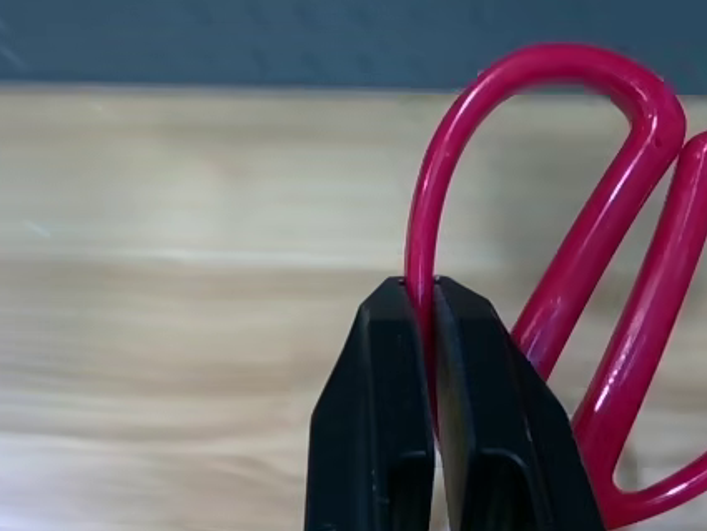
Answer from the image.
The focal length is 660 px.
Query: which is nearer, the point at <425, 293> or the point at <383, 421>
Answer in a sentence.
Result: I'd say the point at <383, 421>.
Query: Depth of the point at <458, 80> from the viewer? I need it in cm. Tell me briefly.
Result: Close to 27.2 centimeters.
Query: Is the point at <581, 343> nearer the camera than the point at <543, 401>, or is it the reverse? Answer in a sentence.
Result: That's the point at <543, 401>.
